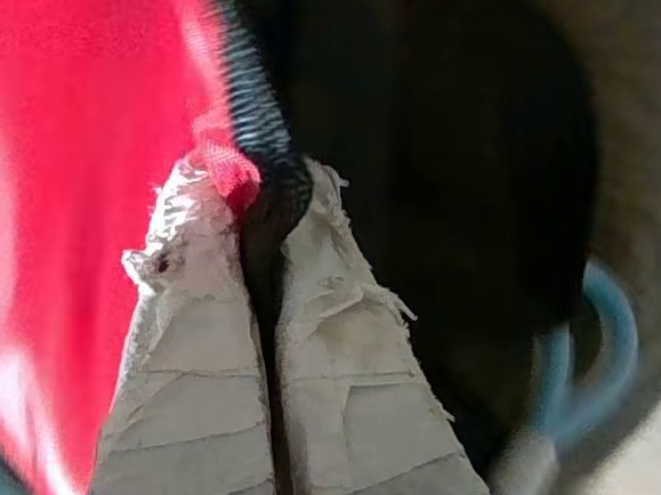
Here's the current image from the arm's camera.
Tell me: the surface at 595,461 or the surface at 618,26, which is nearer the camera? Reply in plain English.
The surface at 618,26 is closer.

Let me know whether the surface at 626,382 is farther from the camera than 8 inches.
yep

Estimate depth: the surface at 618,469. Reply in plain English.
Depth: 12.4 inches.

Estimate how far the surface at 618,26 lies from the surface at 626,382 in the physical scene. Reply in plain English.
5.1 inches

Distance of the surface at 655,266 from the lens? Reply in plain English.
Roughly 10.5 inches from the viewpoint.

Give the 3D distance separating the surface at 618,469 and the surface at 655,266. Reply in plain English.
Roughly 3.7 inches.

